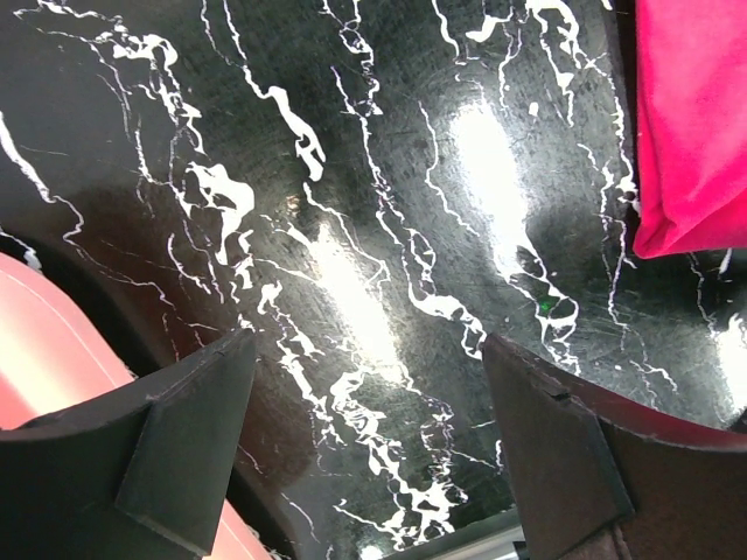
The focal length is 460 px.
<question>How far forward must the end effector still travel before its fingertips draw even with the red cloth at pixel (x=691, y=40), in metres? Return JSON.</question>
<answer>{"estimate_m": 0.158}</answer>
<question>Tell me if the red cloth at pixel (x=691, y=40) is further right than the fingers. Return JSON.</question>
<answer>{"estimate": true}</answer>
